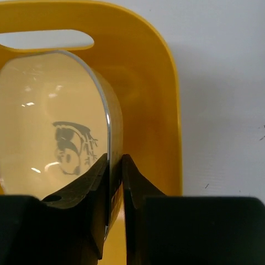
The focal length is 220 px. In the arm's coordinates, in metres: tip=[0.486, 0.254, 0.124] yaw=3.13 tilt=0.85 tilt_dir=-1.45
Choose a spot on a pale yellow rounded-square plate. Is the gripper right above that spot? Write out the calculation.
Pale yellow rounded-square plate: at (48, 132)
Where the gripper would land: (116, 158)
Error right in the image ≈ -0.081 m
Error up in the image ≈ 0.015 m
Image right, in the arm's axes = (cos(yaw), sin(yaw)) = (cos(3.13), sin(3.13)) = (-1.000, 0.012)
Image up, in the arm's axes = (-sin(yaw), cos(yaw)) = (-0.012, -1.000)
Move = error right × image right + error up × image up = -0.081 × (-1.000, 0.012) + 0.015 × (-0.012, -1.000) = (0.081, -0.016) m
Goal = tip + move = (0.486, 0.254) + (0.081, -0.016) = (0.567, 0.238) m
Distance to move = √(0.081² + (-0.016)²) = 0.083 m
Lined up (within 0.02 m)? 0.083 ≥ 0.02, so no
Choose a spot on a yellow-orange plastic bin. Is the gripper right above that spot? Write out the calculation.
Yellow-orange plastic bin: at (164, 83)
Where the gripper would land: (116, 158)
Error right in the image ≈ 0.032 m
Error up in the image ≈ 0.052 m
Image right, in the arm's axes = (cos(yaw), sin(yaw)) = (cos(3.13), sin(3.13)) = (-1.000, 0.012)
Image up, in the arm's axes = (-sin(yaw), cos(yaw)) = (-0.012, -1.000)
Move = error right × image right + error up × image up = 0.032 × (-1.000, 0.012) + 0.052 × (-0.012, -1.000) = (-0.033, -0.052) m
Goal = tip + move = (0.486, 0.254) + (-0.033, -0.052) = (0.453, 0.202) m
Distance to move = √((-0.033)² + (-0.052)²) = 0.062 m
Lined up (within 0.02 m)? 0.062 ≥ 0.02, so no
